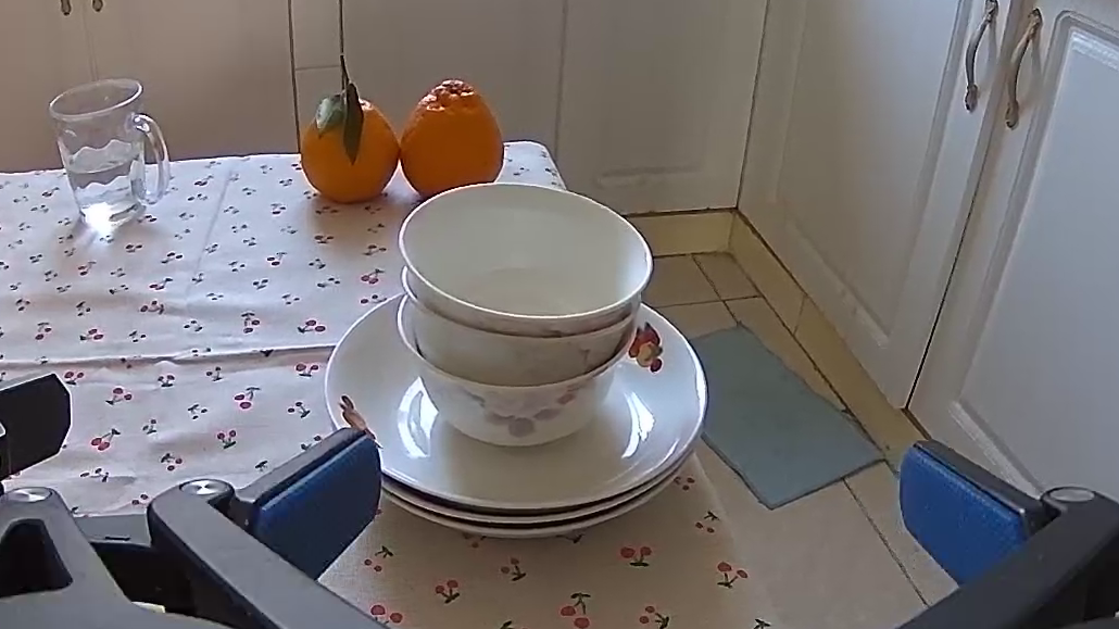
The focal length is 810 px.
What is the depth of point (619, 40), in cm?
138.6
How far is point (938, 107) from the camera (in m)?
0.992
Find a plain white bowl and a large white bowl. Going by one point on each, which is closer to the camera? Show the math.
Plain white bowl: at (535, 261), depth ≈ 37.7 cm
Large white bowl: at (504, 360), depth ≈ 31.6 cm
Depths: 31.6 < 37.7
Answer: large white bowl
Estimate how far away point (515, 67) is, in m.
1.356
